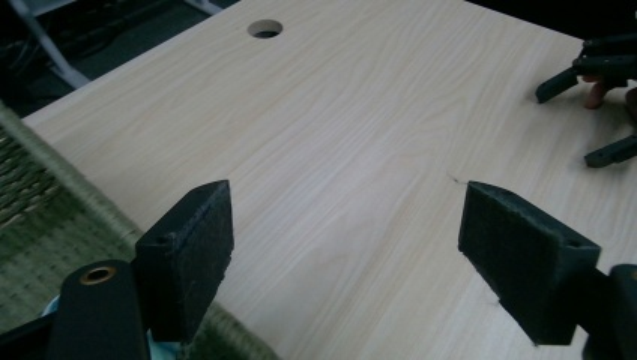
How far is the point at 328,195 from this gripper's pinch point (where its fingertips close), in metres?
0.184

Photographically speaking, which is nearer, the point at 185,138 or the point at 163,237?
the point at 163,237

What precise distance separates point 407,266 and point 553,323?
19.8 cm

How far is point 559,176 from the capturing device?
1.026 ft

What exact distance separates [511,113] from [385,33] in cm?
19.8

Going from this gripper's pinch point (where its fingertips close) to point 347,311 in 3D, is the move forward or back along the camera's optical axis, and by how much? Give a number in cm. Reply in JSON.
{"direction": "forward", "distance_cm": 12.7}

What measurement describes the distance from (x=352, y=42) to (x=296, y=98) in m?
0.131

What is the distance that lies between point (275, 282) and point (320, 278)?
1.38 inches

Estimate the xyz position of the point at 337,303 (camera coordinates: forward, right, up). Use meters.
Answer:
(0.244, 0.014, -0.093)

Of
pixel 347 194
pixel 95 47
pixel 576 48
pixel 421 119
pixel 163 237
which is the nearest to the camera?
pixel 163 237

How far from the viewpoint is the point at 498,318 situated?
238mm

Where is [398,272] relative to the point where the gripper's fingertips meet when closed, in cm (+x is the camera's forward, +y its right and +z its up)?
(14.4, 5.4, -6.5)

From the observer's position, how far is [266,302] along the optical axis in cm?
24.4

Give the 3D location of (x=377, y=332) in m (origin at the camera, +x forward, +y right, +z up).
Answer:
(0.233, 0.042, -0.109)

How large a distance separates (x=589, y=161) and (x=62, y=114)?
546mm

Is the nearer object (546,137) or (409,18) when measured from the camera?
(546,137)

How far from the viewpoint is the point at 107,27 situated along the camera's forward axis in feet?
5.424

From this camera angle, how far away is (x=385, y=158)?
323 millimetres

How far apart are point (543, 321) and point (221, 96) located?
367mm

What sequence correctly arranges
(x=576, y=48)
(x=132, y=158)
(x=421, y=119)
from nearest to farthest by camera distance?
(x=132, y=158) < (x=421, y=119) < (x=576, y=48)

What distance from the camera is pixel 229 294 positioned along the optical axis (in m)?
0.247

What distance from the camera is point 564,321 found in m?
0.067

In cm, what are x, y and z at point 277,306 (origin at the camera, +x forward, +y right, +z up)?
(24.2, -3.1, -9.4)

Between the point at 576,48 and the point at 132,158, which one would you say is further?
the point at 576,48

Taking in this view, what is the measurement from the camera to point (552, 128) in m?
0.349

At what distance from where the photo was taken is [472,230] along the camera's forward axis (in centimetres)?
9.0

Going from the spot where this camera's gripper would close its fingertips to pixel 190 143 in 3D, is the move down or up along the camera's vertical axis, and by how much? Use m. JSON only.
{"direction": "up", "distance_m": 0.045}
